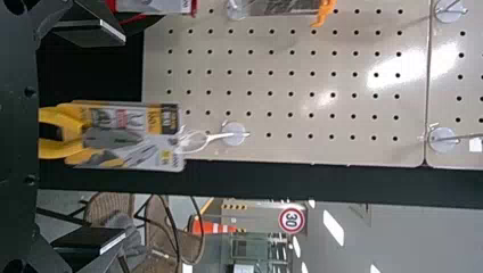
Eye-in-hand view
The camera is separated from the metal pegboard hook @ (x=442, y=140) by 33.1 centimeters.
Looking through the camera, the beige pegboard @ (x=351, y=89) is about 34.2 centimeters away.
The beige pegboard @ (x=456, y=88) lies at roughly 33.3 centimeters from the camera.
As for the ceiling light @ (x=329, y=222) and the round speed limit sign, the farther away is the round speed limit sign.
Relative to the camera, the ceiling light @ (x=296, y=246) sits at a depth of 448.6 centimeters.
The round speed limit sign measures 47.2 centimeters across.
